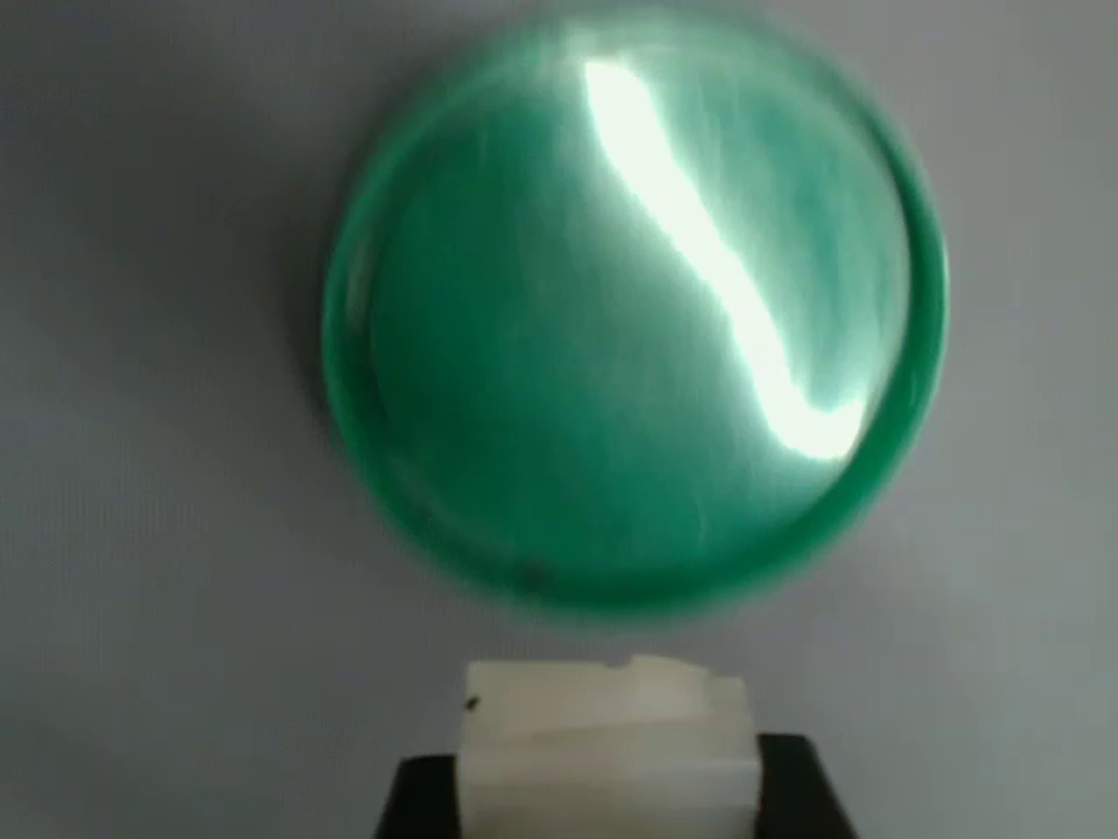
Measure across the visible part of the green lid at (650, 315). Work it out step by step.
True size ≈ 9.0 cm
Edge pixels: (329, 262), (936, 363)
Size in pixels = sqrt((936 - 329)^2 + (363 - 262)^2) = 615 px
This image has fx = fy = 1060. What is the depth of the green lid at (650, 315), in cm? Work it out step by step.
Depth = focal length * true size / size in pixels = 1060 * 9.0 / 615 = 15.5 cm
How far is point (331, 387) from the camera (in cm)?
15.2
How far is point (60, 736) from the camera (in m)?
0.18
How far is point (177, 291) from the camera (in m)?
0.15
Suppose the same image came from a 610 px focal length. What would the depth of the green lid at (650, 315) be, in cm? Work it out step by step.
Depth = focal length * true size / size in pixels = 610 * 9.0 / 615 = 8.9 cm
